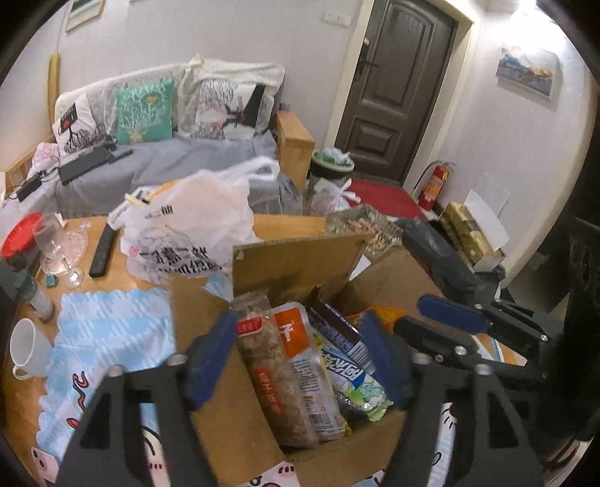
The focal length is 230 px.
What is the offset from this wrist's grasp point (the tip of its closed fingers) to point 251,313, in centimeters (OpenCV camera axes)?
(-3.8, 1.4, 4.7)

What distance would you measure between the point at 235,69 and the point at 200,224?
133.1 centimetres

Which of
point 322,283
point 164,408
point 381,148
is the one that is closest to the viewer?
point 164,408

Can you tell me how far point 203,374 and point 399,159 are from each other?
237.4 centimetres

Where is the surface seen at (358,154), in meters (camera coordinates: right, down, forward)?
(0.541, -0.907, 1.908)

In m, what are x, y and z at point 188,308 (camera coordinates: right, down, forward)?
(-0.077, 0.038, 0.144)

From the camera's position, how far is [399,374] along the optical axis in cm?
6.9

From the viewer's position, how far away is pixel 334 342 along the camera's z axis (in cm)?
19.3

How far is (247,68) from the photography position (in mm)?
1021

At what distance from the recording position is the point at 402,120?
5.504 ft

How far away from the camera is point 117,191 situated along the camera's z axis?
0.767 metres

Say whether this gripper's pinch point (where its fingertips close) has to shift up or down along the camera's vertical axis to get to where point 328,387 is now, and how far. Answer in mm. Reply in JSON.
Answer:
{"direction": "down", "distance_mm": 70}

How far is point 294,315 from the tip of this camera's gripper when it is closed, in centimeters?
5.1

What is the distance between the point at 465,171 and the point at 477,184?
0.176 meters

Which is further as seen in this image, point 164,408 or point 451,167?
point 451,167

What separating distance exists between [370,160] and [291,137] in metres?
1.407

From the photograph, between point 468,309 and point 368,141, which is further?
point 368,141

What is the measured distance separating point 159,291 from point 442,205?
2208mm

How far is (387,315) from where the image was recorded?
0.194m

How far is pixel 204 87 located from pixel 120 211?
1.164 m

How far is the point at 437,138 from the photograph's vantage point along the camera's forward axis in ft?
5.229

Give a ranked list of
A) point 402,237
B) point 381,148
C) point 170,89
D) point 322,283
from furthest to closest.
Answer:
point 381,148
point 170,89
point 402,237
point 322,283

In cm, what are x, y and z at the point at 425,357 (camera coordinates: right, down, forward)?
(5.0, 4.1, 7.5)

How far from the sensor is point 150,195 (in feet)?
1.097

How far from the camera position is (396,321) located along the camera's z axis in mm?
140

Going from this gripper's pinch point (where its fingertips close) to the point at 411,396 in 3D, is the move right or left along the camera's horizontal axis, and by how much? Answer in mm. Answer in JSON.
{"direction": "right", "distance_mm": 37}

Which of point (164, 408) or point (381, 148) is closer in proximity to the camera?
point (164, 408)
